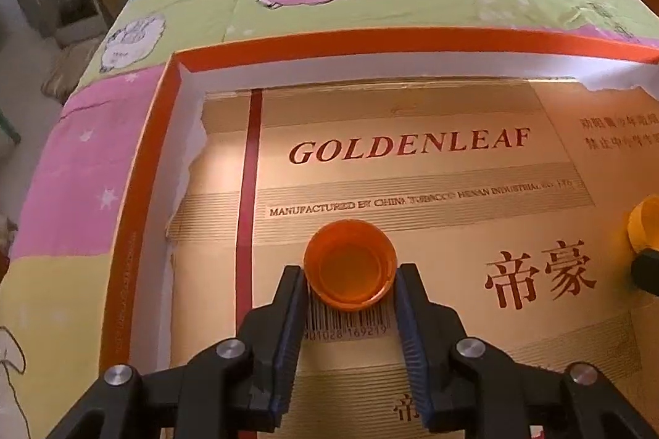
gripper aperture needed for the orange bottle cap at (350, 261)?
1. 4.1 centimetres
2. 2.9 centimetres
2
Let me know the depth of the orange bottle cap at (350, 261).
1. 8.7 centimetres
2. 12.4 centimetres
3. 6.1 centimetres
2
